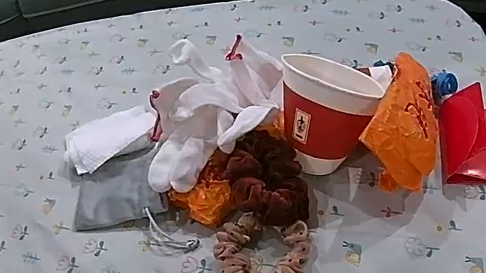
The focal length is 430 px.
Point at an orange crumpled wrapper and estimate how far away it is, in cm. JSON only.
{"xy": [405, 127], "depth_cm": 30.8}
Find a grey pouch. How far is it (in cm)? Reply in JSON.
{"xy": [114, 197], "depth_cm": 36.7}
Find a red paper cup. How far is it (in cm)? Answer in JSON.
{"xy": [324, 114], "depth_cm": 32.7}
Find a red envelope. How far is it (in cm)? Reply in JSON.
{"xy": [468, 135], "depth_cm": 35.0}
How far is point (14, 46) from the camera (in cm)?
56.7
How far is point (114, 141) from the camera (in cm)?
39.4
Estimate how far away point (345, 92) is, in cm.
31.0
